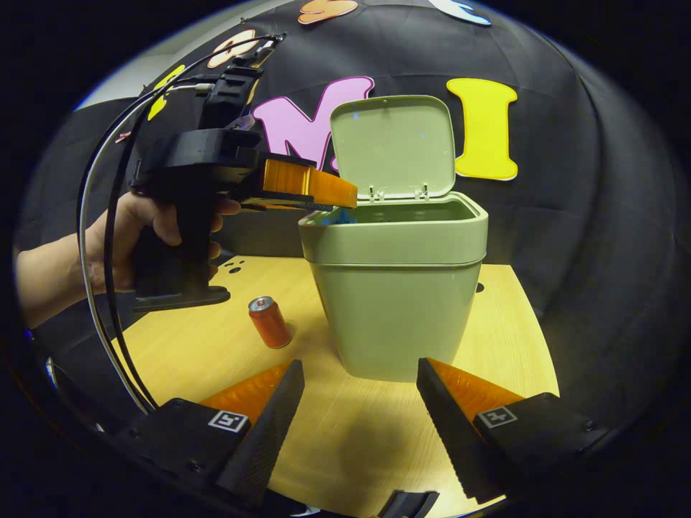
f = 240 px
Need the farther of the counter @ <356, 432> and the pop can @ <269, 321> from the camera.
pop can
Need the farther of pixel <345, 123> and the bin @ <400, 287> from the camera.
pixel <345, 123>
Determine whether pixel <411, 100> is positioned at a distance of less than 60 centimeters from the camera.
Yes.
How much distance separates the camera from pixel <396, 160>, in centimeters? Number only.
33.7
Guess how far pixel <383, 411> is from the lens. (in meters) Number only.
0.273
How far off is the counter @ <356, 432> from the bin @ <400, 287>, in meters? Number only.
0.254
